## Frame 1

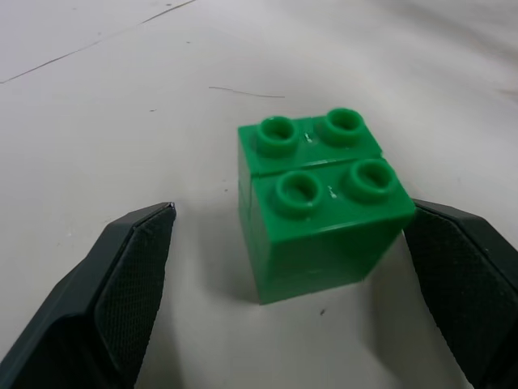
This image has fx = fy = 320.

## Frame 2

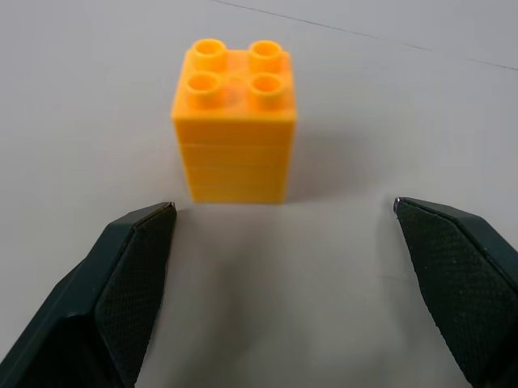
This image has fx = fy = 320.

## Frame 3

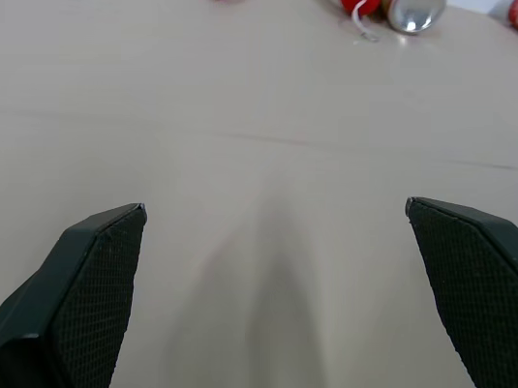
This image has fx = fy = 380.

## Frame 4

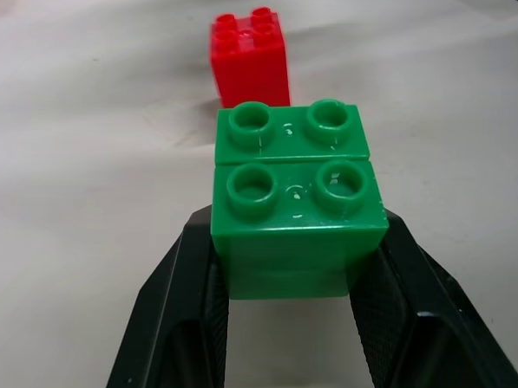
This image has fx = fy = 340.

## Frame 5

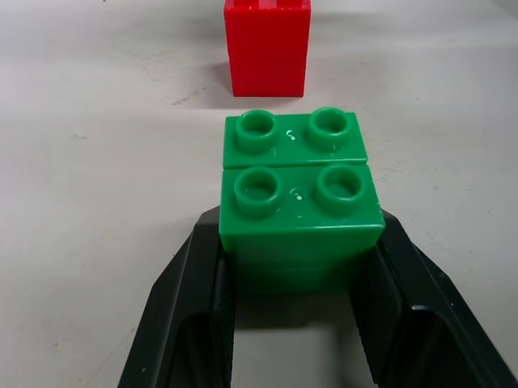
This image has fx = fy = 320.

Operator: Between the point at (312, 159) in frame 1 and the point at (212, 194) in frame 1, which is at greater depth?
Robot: The point at (212, 194) in frame 1.
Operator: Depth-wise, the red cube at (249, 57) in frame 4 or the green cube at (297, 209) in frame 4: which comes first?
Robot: The green cube.
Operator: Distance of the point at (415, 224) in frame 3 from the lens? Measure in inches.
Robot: 3.9 inches.
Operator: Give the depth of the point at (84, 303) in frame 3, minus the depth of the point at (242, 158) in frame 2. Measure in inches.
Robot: -1.0 inches.
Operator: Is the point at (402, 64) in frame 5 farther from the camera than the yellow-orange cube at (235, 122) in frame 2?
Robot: Yes.
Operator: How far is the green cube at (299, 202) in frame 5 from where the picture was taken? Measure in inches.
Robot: 2.7 inches.
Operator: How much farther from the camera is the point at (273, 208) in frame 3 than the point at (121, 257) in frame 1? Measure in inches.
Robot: 4.4 inches.
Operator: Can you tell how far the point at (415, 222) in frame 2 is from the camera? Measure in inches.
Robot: 3.4 inches.
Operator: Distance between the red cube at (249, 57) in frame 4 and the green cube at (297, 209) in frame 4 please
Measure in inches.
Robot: 3.4 inches.
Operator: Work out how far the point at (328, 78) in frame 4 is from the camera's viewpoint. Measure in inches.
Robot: 6.6 inches.
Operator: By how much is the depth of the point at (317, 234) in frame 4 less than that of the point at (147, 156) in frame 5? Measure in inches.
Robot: 2.1 inches.
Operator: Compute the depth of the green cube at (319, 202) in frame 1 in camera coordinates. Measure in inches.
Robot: 2.6 inches.
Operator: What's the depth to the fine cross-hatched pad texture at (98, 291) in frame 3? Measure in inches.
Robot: 2.7 inches.
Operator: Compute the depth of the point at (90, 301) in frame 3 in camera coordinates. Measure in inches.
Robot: 2.6 inches.
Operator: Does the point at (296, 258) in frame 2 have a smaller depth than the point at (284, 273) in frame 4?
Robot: No.
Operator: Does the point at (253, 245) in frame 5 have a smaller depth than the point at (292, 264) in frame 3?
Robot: Yes.
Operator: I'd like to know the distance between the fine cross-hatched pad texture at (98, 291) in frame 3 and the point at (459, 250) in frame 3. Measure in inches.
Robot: 2.8 inches.
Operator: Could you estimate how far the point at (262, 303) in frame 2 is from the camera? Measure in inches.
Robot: 3.5 inches.
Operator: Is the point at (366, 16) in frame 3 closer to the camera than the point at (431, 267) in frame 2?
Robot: No.
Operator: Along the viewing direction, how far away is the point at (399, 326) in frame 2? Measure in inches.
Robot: 3.4 inches.
